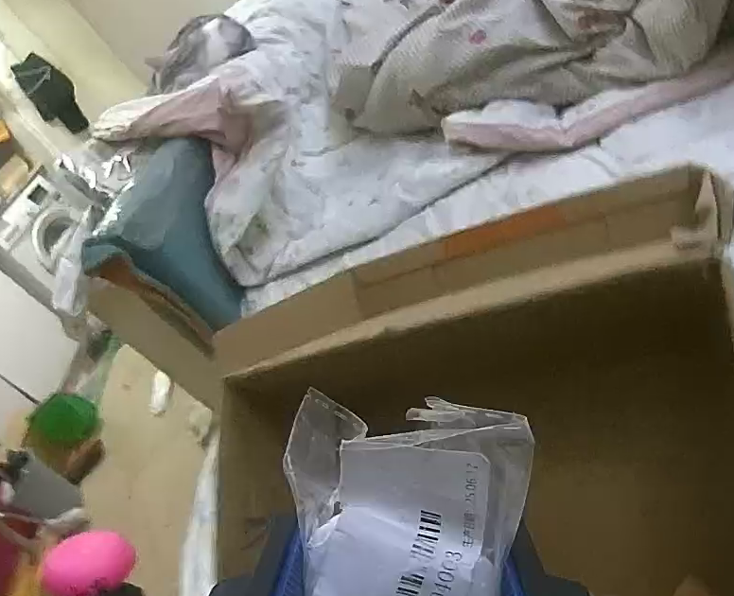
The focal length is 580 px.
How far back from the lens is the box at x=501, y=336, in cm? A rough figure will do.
28
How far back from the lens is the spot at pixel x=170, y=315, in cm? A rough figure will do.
71
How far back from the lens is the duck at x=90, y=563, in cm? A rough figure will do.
21
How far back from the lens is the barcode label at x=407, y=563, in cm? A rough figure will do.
11
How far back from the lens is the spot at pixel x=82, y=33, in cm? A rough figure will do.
312
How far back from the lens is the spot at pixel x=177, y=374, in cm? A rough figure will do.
117
